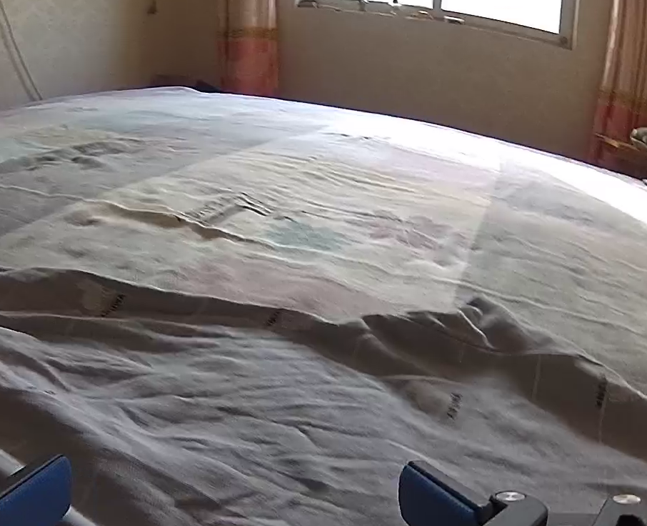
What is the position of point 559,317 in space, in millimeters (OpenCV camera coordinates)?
(176, 35, 367)

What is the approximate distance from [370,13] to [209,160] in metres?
2.22

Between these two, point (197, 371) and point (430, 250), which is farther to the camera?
point (430, 250)

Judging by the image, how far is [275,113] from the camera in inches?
50.19

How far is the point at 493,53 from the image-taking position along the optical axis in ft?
7.83

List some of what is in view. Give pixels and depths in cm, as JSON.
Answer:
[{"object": "wide bed", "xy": [325, 191], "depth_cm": 61.2}]

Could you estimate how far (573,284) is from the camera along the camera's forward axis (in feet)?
1.42

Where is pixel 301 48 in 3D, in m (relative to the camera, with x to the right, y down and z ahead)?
(-0.086, -1.141, 2.672)

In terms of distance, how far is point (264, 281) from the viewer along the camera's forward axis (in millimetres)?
360

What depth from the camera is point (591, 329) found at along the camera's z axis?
13.96 inches

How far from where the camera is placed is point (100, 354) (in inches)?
9.68

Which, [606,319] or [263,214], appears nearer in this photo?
[606,319]

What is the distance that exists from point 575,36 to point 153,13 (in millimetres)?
2133

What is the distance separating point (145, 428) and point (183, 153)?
568mm

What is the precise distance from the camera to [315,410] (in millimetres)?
226

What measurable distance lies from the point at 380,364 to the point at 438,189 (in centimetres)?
45.5

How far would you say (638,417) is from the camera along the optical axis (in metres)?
0.23

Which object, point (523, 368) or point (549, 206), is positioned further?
point (549, 206)
